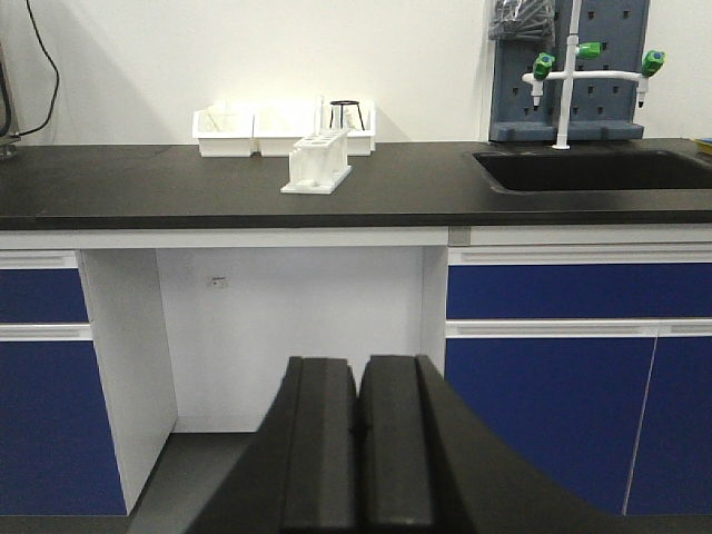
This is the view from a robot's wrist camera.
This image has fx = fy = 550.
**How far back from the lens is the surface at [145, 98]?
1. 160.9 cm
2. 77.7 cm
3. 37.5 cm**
1.

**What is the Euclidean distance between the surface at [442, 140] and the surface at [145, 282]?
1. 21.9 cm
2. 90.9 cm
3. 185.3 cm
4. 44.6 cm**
2.

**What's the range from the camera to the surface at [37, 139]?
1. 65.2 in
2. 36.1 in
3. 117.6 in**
1.

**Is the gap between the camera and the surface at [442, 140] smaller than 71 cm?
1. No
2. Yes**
1.

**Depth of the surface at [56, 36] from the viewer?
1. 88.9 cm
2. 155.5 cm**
2.

